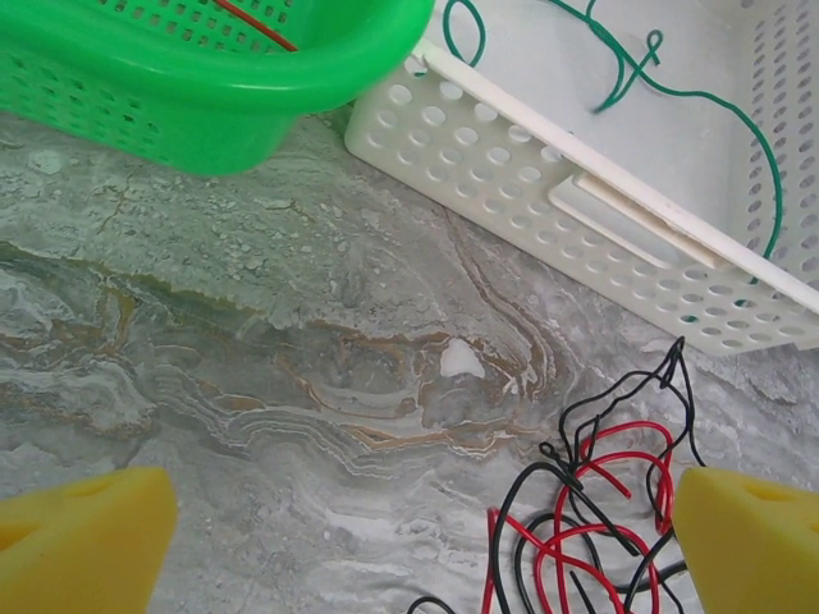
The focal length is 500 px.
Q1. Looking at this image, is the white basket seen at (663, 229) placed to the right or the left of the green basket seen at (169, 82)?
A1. Right.

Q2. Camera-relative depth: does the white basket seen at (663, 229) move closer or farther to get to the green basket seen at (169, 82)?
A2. Closer.

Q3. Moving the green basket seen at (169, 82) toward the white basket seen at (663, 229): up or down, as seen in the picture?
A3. Down.

